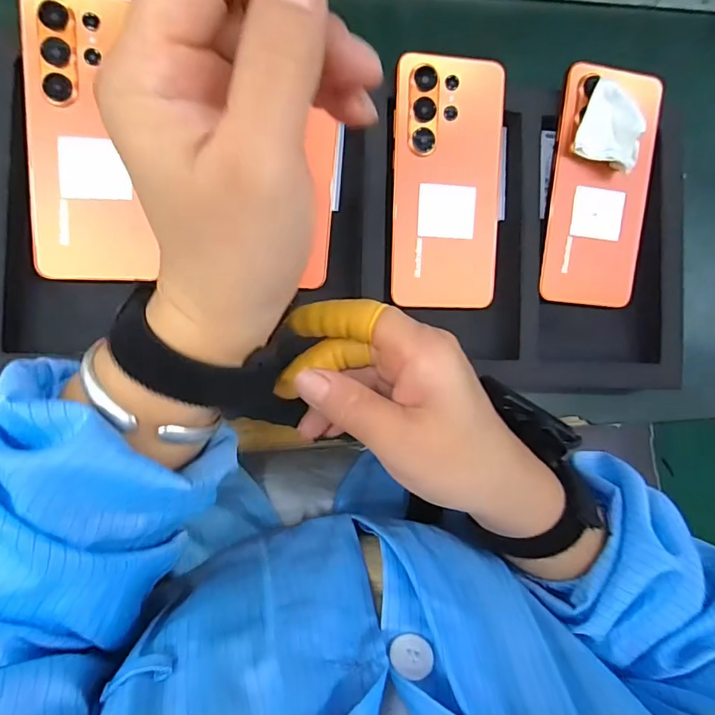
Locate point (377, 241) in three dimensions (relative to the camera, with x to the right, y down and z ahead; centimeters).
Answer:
(1.3, -7.9, 32.7)

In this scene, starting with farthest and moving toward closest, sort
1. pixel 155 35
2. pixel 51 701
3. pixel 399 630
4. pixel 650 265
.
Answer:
1. pixel 650 265
2. pixel 399 630
3. pixel 51 701
4. pixel 155 35

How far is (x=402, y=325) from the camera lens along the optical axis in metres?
0.230

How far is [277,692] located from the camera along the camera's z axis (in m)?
0.180

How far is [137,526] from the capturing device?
206mm

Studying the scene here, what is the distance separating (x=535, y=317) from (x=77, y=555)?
30.8 cm

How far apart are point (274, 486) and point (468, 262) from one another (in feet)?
0.772

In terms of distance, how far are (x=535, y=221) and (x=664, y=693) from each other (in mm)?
288

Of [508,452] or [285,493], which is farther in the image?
[285,493]

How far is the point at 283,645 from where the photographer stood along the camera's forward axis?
19.8 cm

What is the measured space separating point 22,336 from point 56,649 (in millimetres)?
183

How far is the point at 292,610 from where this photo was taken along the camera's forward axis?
0.710 feet

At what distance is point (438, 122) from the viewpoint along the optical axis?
333mm

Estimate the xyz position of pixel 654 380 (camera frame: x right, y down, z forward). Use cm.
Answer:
(22.5, 1.7, 37.4)

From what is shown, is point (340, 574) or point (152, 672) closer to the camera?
point (152, 672)

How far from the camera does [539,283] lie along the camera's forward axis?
1.198 ft

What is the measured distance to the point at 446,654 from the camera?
0.678 feet

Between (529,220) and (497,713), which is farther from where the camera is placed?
(529,220)

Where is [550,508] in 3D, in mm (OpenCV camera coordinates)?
(96, 75, 246)

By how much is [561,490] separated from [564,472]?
0.011 m

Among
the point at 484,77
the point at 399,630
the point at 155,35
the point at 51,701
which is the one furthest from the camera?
the point at 484,77

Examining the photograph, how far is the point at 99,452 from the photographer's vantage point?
0.569ft

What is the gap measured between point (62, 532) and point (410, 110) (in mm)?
310
